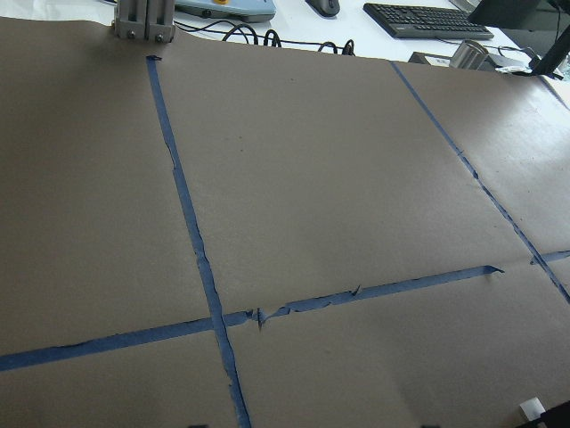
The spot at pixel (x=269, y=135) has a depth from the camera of 18.9 inches.
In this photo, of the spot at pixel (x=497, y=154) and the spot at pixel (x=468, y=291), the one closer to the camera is the spot at pixel (x=468, y=291).
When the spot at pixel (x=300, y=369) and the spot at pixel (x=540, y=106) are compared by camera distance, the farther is the spot at pixel (x=540, y=106).
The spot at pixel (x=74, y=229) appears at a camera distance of 12.9 inches.
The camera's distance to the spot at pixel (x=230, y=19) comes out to 32.4 inches.
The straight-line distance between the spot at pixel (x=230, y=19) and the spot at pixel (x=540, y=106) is 24.6 inches.
